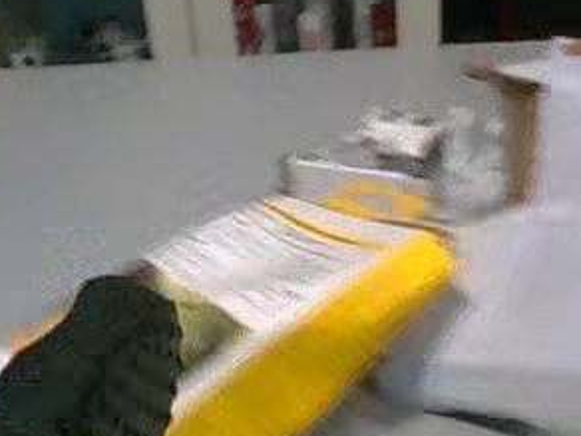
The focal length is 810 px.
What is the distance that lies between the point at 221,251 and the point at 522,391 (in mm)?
110

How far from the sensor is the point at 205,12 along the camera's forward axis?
44.18 inches

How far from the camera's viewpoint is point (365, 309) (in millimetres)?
244

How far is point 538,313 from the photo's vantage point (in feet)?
0.800

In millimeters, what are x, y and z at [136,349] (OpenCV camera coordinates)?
(-16, 14, 86)

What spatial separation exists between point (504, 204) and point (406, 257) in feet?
0.302

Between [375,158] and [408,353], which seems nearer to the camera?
[408,353]

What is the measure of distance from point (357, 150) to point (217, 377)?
0.699 feet

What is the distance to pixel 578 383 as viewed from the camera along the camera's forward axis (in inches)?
8.93

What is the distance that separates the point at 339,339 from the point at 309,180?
167 millimetres

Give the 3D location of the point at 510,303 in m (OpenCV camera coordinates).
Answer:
(0.070, 0.027, 0.252)

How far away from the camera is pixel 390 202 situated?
1.093 ft

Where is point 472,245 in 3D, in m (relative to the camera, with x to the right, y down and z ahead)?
(0.063, 0.010, 0.274)

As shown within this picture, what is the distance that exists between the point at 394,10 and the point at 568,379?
0.948 m

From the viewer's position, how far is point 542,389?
0.234 metres

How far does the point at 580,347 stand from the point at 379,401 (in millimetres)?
79

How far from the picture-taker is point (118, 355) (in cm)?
8.1

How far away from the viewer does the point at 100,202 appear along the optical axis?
0.475 m

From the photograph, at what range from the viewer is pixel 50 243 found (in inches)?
17.00
